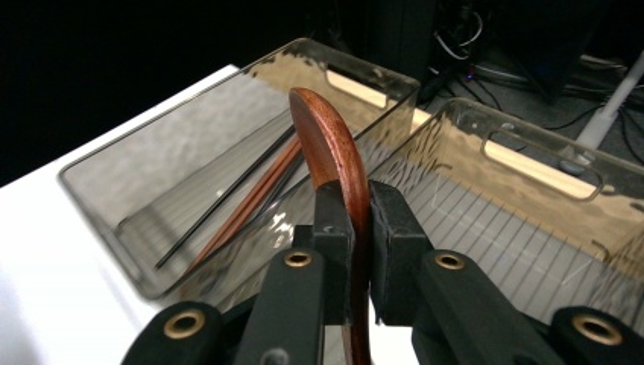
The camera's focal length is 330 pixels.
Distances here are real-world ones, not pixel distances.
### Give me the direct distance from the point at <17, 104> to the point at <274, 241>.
The estimated distance from the point at <274, 241> to the point at <17, 104> is 56.0 cm.

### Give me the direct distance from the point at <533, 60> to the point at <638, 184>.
The estimated distance from the point at <638, 184> to the point at <533, 60> is 139.1 cm.

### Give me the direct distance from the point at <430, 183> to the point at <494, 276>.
The estimated distance from the point at <494, 276> to the point at <430, 183> is 9.7 cm.

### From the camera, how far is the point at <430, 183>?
In camera coordinates, the point at <430, 183> has a depth of 30.7 cm.

